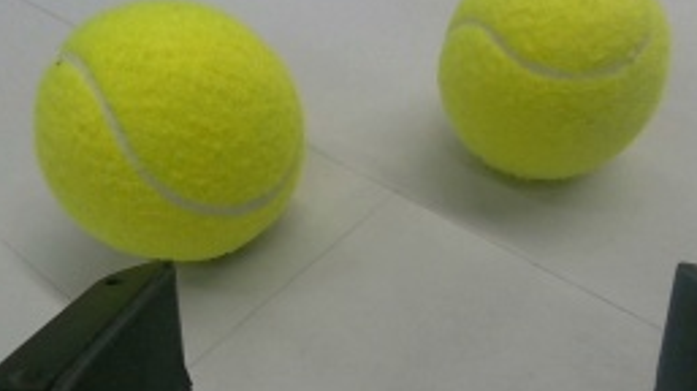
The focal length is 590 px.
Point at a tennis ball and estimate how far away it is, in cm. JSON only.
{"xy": [169, 109], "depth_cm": 12.7}
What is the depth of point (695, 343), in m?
0.088
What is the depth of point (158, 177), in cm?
13.0
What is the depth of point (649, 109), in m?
0.163
